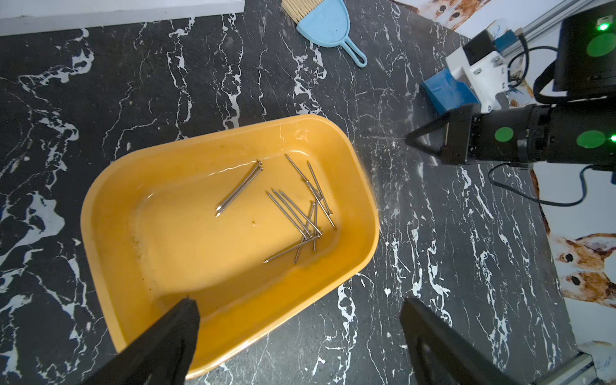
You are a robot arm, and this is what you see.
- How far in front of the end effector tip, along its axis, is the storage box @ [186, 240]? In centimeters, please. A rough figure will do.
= 11
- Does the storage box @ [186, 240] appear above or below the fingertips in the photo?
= above
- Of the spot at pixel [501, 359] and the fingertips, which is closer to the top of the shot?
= the fingertips
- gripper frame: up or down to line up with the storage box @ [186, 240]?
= down
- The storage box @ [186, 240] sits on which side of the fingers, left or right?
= left
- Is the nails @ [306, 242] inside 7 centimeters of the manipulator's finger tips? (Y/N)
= N
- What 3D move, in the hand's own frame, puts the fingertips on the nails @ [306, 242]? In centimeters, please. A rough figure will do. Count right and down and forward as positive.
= (1, 9, 14)
